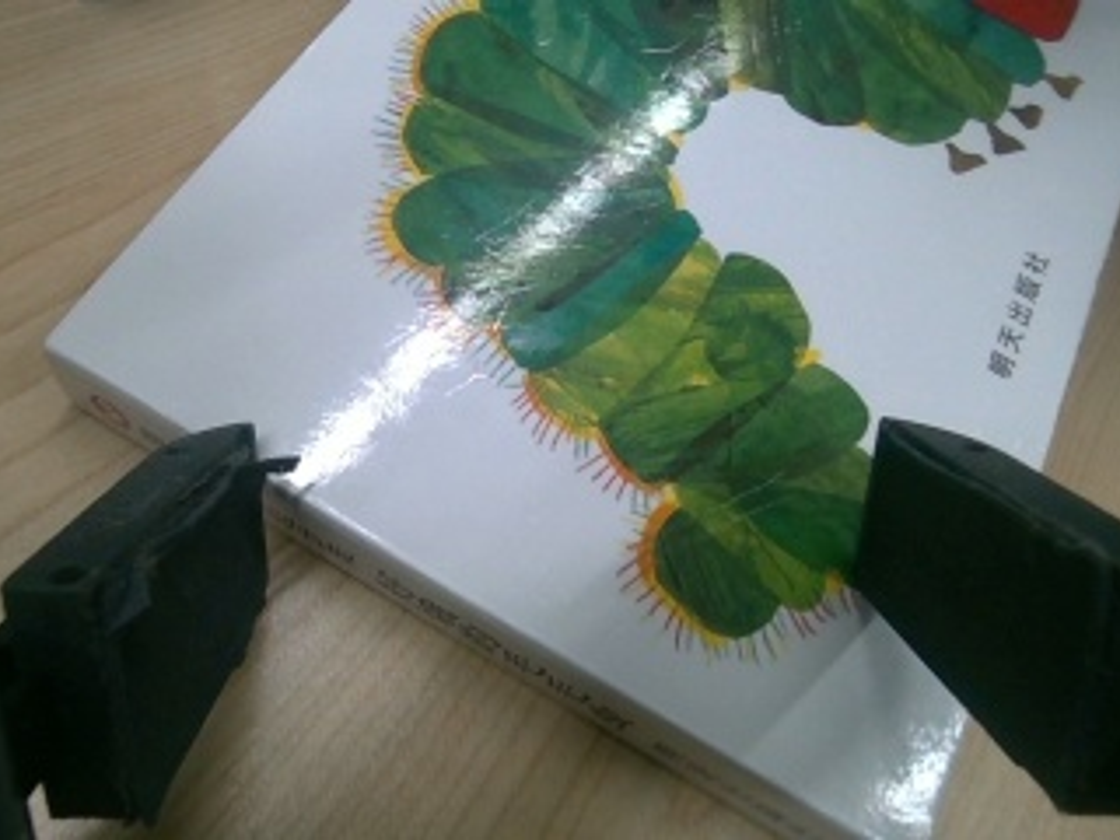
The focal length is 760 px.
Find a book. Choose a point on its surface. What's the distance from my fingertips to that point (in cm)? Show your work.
Where the fingertips would meet: at (549, 470), depth ~ 11.4 cm
Book: at (582, 246), depth ~ 10.6 cm
Forward = object depth - fingertip depth = 10.6 - 11.4 = -0.8 cm
Right of the fingertips ~ 0.4 cm
Down from the fingertips ~ -3.2 cm
Straight-line distance = sqrt(forward**2 + right**2 + down**2) = sqrt((-0.8)**2 + 0.4**2 + (-3.2)**2) = 3.3 cm
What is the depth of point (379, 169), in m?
0.106
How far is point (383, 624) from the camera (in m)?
0.109
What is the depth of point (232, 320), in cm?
9.5
